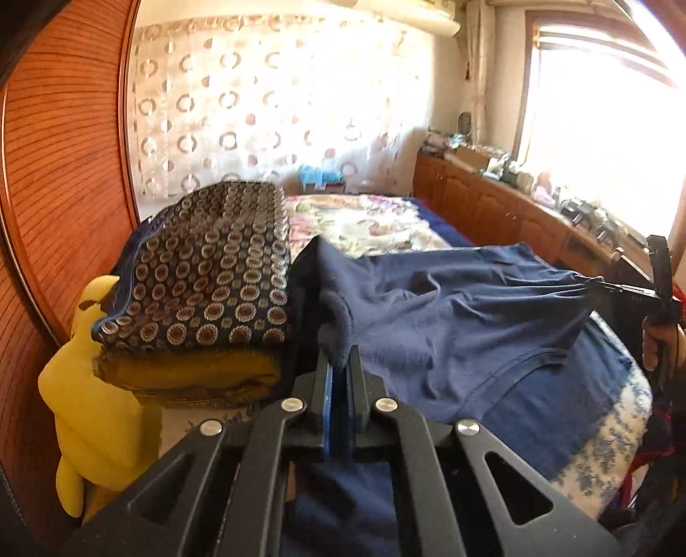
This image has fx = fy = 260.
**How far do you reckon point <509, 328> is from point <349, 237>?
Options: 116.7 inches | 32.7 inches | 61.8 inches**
32.7 inches

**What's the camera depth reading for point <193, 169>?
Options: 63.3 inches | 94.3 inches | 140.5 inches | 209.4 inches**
63.3 inches

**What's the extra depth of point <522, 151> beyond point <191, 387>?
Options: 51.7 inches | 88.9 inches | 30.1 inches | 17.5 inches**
51.7 inches

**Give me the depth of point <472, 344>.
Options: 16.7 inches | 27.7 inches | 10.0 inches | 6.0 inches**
10.0 inches

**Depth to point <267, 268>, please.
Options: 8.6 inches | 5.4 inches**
8.6 inches

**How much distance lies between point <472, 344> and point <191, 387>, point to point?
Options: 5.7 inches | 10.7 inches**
10.7 inches

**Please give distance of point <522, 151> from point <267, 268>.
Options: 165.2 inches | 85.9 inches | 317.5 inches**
85.9 inches

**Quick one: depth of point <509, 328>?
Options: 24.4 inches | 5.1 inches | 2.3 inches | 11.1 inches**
11.1 inches

